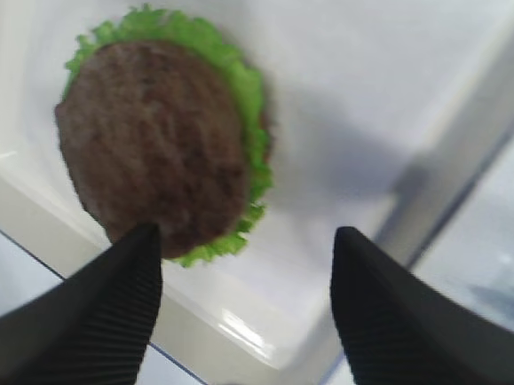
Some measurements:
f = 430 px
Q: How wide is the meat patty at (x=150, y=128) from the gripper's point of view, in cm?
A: 7.5 centimeters
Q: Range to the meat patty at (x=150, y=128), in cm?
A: 15.3 centimeters
